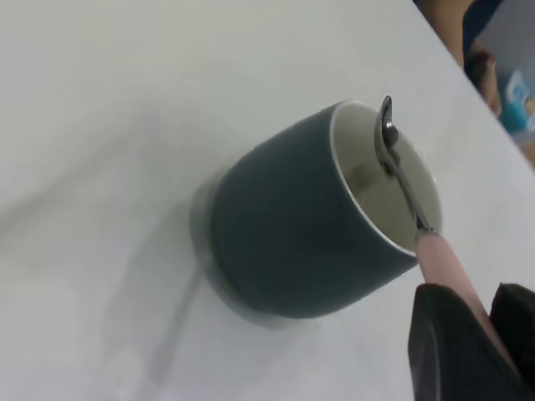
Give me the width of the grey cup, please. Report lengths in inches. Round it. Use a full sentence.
The real width of the grey cup is roughly 4 inches.
